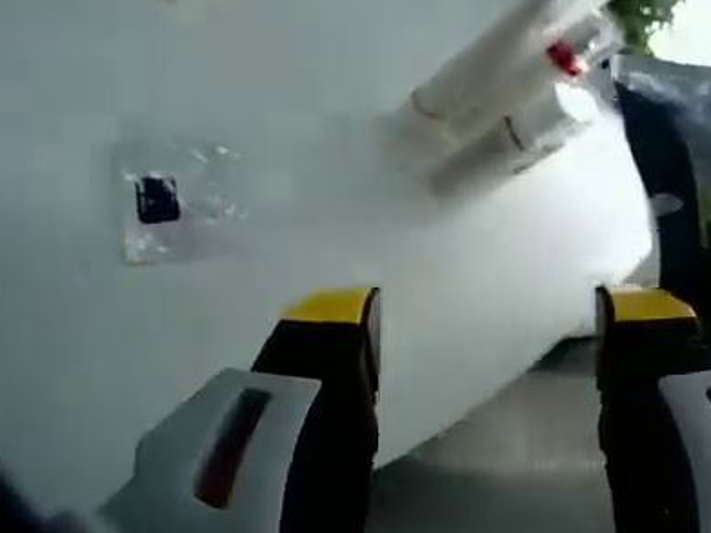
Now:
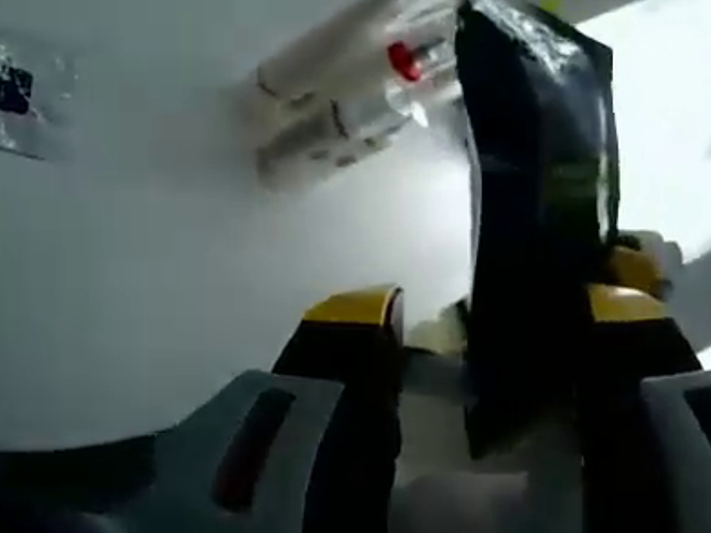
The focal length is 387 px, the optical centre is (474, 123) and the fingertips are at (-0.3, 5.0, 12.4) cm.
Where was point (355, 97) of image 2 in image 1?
[525, 106]
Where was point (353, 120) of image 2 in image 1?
[528, 132]
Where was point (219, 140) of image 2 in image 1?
[390, 177]
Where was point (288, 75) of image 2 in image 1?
[448, 97]
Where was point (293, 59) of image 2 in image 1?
[451, 81]
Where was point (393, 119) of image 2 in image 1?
[568, 124]
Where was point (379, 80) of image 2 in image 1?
[545, 84]
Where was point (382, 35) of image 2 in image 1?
[539, 40]
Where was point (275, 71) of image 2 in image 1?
[434, 96]
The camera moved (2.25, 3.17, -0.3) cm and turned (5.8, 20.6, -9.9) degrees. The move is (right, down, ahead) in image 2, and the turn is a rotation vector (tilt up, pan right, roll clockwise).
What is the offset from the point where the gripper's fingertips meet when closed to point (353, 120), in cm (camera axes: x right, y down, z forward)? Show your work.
Same point in image 1: (528, 132)
Lens distortion: small
Without the rotation = (528, 132) rotated by (-5.8, -20.6, 9.9) degrees = (382, 169)
Disparity in y = 169 - 120 = 49 px
Pixels from centre = 169 - 123 = 46 px
Depth = (focal length × move down - pixels from centre × move ahead) / disparity = (387 × 3.17 - 46 × (-0.3)) / 49 = (1226.79 - (-13.8)) / 49 = 1240.59 / 49 = 25.3 cm
Right of the camera ≈ -8.2 cm
Down from the camera ≈ -0.2 cm
From the fingertips = (right, down, depth) - fingertips = (-8.2, -0.2, 25.3) - (-0.3, 5.0, 12.4) = (-7.9, -5.2, 12.9) cm
Would the fingertips close on that exact spot? no
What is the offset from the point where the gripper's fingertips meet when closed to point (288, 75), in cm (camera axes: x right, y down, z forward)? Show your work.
Same point in image 1: (448, 97)
Lens distortion: too large to triangulate
Depth ≈ 25.1 cm
Right of the camera ≈ -13.3 cm
Down from the camera ≈ -3.4 cm
From the fingertips = (right, down, depth) - fingertips = (-13.3, -3.4, 25.1) - (-0.3, 5.0, 12.4) = (-13.0, -8.4, 12.7) cm
Would the fingertips close on that exact spot? no
